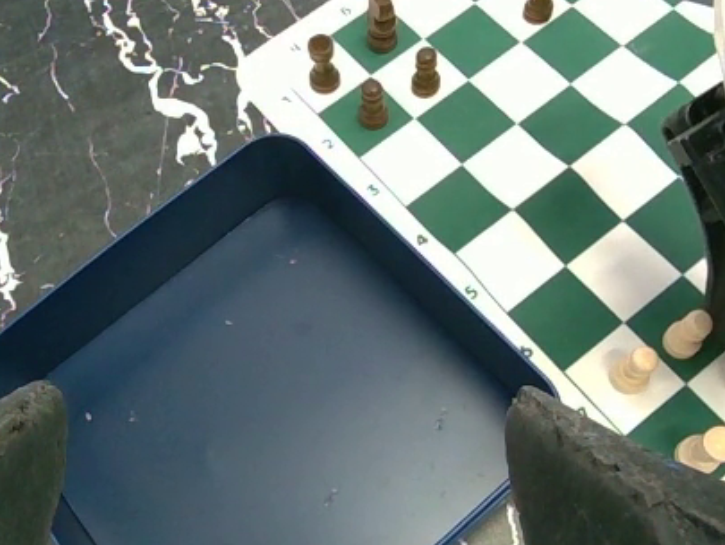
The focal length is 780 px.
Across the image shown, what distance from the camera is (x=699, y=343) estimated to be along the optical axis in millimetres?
347

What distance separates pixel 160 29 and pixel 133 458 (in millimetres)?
252

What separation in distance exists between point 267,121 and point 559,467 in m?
0.329

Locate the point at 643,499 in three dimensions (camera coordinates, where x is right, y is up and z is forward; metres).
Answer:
(0.033, -0.027, 0.093)

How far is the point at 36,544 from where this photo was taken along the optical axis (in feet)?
0.411

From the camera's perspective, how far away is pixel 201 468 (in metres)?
0.341

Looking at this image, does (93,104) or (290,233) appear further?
(93,104)

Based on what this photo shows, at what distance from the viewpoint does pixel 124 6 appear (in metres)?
0.462

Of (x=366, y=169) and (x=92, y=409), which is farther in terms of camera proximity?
(x=366, y=169)

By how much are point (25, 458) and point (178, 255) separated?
0.257 metres

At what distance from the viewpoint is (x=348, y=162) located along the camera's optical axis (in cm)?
40.5

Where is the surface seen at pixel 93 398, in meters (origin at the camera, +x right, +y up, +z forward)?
(-0.128, -0.060, 0.357)

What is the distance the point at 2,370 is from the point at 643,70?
348 millimetres

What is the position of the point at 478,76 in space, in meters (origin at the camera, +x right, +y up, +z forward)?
(0.061, 0.103, 0.422)

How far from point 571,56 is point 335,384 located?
21.7 cm

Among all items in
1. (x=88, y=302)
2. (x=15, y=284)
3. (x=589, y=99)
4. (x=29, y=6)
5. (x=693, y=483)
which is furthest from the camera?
(x=29, y=6)

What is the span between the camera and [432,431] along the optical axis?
0.344m

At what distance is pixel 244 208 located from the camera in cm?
38.3

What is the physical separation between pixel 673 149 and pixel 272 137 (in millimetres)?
167

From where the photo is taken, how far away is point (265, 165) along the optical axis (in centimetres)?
36.6

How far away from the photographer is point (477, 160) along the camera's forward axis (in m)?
0.401

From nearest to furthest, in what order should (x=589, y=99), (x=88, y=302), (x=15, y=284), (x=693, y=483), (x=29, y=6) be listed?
1. (x=693, y=483)
2. (x=88, y=302)
3. (x=15, y=284)
4. (x=589, y=99)
5. (x=29, y=6)

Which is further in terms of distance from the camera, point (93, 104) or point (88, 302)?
point (93, 104)
